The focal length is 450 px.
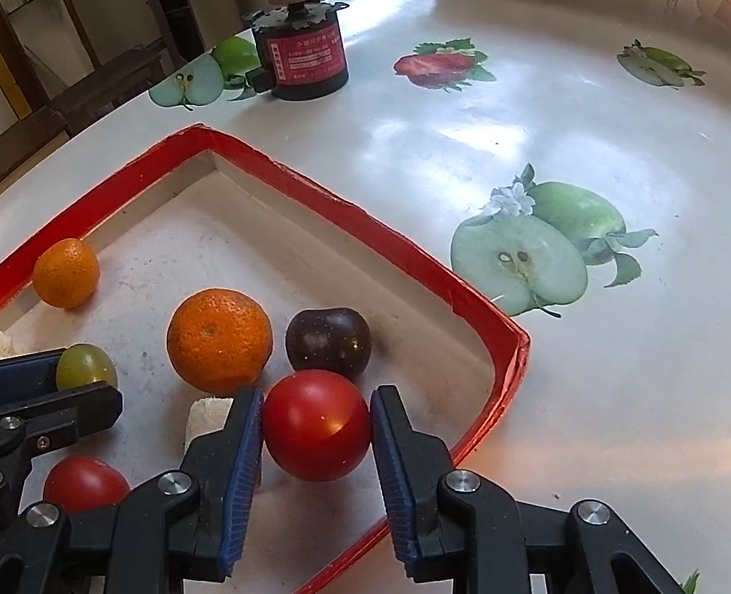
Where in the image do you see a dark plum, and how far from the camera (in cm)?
(329,341), 13.9 cm

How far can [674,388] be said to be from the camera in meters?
0.137

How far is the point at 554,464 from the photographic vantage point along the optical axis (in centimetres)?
13.0

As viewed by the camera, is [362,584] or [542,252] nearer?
[362,584]

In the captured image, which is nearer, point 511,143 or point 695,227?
point 695,227

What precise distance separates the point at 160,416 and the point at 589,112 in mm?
286

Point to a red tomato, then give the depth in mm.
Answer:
(317, 430), 108 mm

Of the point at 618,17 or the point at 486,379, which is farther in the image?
the point at 618,17

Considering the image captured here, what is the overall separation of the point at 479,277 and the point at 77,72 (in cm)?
207.8

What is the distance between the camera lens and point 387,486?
91 millimetres

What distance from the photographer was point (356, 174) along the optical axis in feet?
0.733

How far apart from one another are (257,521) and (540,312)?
0.413ft

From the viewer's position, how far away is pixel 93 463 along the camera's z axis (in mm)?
117

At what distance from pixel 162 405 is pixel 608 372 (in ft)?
0.548

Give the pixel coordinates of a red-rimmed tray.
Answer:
[491, 401]

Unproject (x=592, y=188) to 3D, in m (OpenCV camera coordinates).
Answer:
(0.115, -0.053, 0.200)

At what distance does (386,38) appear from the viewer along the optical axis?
33.0 cm

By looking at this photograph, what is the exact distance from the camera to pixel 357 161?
0.230m

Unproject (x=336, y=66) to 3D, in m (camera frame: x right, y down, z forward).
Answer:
(-0.016, -0.154, 0.270)

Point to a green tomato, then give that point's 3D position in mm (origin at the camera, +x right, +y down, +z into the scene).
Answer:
(85, 365), at (-105, 27, 144)

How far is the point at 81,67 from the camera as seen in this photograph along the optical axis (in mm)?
1473

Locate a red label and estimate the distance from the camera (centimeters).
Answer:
(302, 64), 25.7 centimeters
